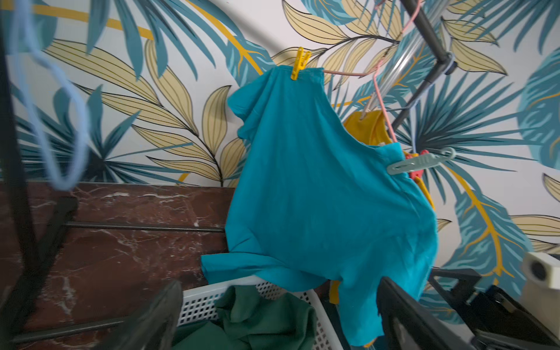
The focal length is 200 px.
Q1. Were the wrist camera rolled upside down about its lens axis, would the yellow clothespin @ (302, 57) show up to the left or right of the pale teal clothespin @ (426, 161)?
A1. right

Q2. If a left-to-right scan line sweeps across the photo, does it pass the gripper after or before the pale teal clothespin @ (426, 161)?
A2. before

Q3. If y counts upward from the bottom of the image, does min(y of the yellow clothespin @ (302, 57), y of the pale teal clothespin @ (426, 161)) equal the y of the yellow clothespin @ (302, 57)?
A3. no

